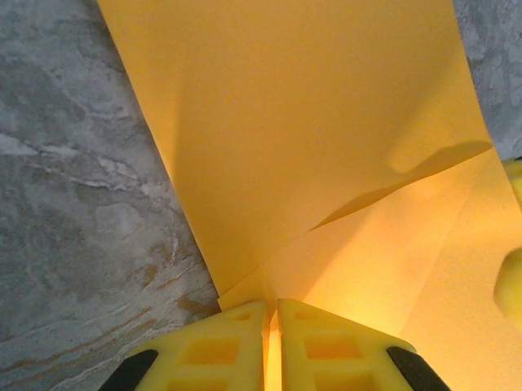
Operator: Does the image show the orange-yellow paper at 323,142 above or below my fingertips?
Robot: above
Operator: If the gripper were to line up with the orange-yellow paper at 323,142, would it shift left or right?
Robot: right
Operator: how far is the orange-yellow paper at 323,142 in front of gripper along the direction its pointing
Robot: approx. 0.6in
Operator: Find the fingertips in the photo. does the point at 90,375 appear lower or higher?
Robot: lower
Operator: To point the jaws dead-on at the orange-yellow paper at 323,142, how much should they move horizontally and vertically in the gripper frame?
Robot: 0.6in to the right, then 1.9in up
